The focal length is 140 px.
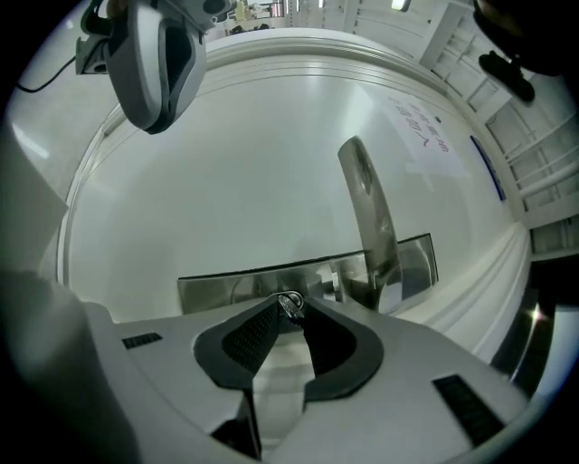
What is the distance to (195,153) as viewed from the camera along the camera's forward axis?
0.175 m

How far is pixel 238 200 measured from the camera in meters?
0.156

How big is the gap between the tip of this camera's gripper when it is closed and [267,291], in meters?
0.028

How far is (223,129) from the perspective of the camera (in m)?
0.185

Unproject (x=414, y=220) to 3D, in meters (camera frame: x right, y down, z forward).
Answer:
(0.169, -0.015, 0.149)

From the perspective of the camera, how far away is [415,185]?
16.1 centimetres

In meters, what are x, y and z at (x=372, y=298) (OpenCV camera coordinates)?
(0.057, 0.048, 0.083)

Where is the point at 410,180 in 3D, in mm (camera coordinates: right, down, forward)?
(181, -77, 162)

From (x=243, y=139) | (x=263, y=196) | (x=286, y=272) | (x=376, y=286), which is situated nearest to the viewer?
(x=376, y=286)

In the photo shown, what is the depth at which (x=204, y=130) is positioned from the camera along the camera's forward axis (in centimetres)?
18.6

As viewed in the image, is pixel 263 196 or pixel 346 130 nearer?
pixel 263 196

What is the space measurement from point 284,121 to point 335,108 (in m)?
0.106

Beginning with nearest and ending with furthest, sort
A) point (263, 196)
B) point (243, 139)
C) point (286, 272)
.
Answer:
point (286, 272) → point (263, 196) → point (243, 139)

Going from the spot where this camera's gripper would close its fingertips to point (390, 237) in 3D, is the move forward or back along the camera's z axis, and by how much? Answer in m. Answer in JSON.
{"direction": "back", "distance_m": 0.030}

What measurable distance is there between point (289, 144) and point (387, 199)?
154 mm

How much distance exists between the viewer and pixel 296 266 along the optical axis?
13.6 cm

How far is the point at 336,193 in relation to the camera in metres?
0.157

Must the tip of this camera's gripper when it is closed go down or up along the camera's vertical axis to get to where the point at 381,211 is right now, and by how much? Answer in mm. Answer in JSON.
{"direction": "up", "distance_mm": 66}

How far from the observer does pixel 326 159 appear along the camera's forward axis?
0.553 feet

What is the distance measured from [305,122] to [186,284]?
0.928 feet

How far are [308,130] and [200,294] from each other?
26.5 cm

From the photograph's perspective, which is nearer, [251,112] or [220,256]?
[220,256]

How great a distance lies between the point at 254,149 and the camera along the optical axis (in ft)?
0.568

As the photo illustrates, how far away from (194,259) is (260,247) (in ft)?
0.270

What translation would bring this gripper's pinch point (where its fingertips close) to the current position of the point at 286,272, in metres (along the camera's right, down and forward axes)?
(0.002, -0.012, 0.027)

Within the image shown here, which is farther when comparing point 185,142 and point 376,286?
point 185,142

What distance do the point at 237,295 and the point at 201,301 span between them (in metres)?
0.047
